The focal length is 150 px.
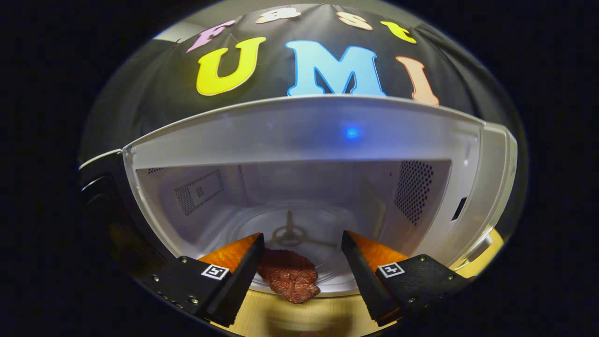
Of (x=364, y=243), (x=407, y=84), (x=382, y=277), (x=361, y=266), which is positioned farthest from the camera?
(x=407, y=84)

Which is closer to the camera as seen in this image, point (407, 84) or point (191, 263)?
point (191, 263)

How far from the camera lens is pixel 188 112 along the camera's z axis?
1.384 ft

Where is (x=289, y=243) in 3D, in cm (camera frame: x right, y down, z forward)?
(-2.3, 12.4, 21.9)

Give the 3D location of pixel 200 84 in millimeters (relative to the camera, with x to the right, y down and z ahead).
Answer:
(-411, -410, 388)

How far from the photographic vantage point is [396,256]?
84mm

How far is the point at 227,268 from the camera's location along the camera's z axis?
70mm

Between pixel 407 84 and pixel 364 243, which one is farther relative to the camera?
pixel 407 84

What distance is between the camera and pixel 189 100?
407mm

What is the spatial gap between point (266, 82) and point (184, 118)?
0.370 m

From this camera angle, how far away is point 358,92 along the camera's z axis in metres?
0.380

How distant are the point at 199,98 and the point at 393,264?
0.690m

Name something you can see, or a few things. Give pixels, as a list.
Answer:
- meat (290, 276)
- table (290, 318)

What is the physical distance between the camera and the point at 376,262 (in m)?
0.082

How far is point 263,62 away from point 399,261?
61.5cm

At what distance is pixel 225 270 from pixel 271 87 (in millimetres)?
503

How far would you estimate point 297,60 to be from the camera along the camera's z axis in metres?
0.358

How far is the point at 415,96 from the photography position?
0.357 meters
